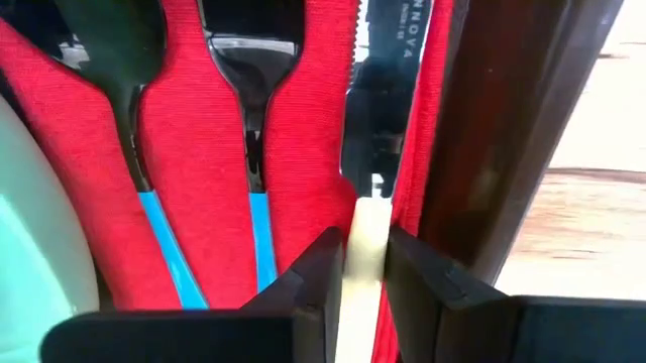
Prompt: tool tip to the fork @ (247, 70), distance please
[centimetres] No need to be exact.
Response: Approximately 6 centimetres

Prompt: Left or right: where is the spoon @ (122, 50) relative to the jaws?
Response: Left

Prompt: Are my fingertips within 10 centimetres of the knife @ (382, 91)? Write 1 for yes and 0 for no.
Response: 1

